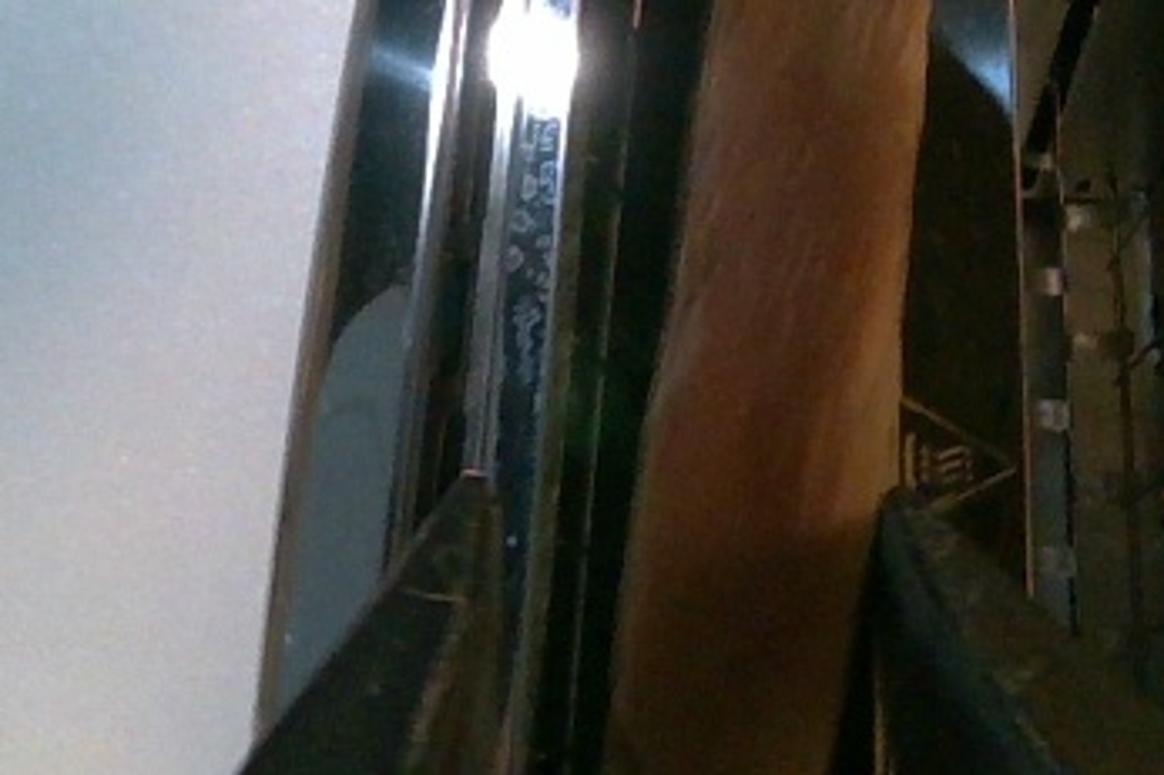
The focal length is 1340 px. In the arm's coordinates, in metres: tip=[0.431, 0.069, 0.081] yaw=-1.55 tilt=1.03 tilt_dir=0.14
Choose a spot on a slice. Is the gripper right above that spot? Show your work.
Slice: at (786, 253)
Where the gripper would land: (689, 568)
Error right in the picture ~ 0.010 m
Error up in the picture ~ 0.027 m
Picture right, in the arm's axes = (cos(yaw), sin(yaw)) = (cos(-1.55), sin(-1.55)) = (0.021, -1.000)
Picture up, in the arm's axes = (-sin(yaw), cos(yaw)) = (1.000, 0.021)
Move = error right * picture right + error up * picture up = 0.010 * (0.021, -1.000) + 0.027 * (1.000, 0.021) = (0.027, -0.009) m
Target = tip + move = (0.431, 0.069) + (0.027, -0.009) = (0.458, 0.060) m
Distance to move = sqrt(0.027**2 + (-0.009)**2) = 0.028 m
Lined up (within 0.02 m)? 0.028 >= 0.02, so no
